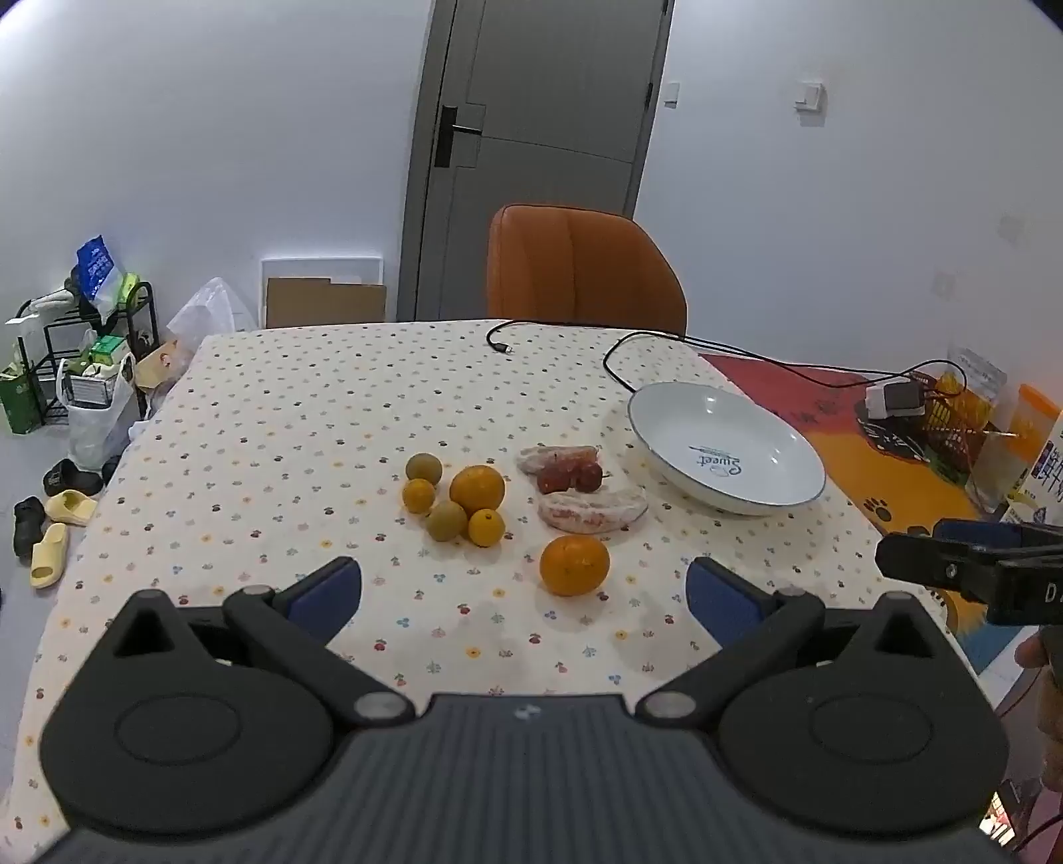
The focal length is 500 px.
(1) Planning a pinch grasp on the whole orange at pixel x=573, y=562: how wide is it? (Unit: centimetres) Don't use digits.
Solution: four centimetres
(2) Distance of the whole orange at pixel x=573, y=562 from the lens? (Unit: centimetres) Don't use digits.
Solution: twenty-nine centimetres
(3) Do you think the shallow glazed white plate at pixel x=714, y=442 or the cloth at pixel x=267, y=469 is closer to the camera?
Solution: the cloth
